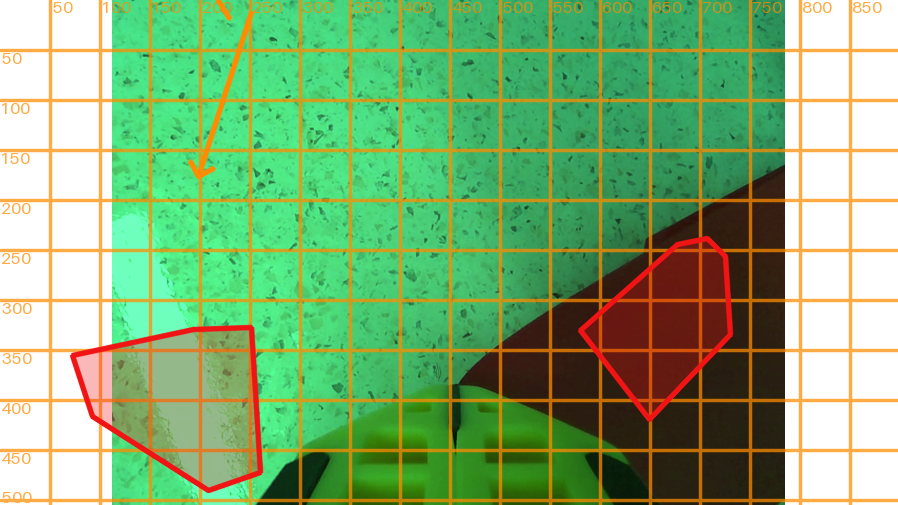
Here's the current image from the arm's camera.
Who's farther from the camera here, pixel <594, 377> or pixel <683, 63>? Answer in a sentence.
From the camera's viewpoint, the farther of pixel <594, 377> and pixel <683, 63> is pixel <683, 63>.
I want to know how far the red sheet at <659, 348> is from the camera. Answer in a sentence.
By my estimate, the red sheet at <659, 348> is 140 mm from the camera.
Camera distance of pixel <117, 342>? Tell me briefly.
By my estimate, pixel <117, 342> is 114 mm from the camera.
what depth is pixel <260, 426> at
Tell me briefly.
From the lens, pixel <260, 426> is about 116 mm away.
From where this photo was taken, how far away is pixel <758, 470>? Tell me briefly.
Pixel <758, 470> appears at a camera distance of 145 mm.
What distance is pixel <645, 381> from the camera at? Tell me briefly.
The z-distance from the camera to pixel <645, 381> is 139 mm.
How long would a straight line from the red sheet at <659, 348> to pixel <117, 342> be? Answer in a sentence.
The vector from the red sheet at <659, 348> to pixel <117, 342> has a length of 167 mm.
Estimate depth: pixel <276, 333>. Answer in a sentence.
Seen from the camera, pixel <276, 333> lies at a depth of 121 mm.
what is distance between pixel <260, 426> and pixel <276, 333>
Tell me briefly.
Between pixel <260, 426> and pixel <276, 333>, the distance is 26 mm.
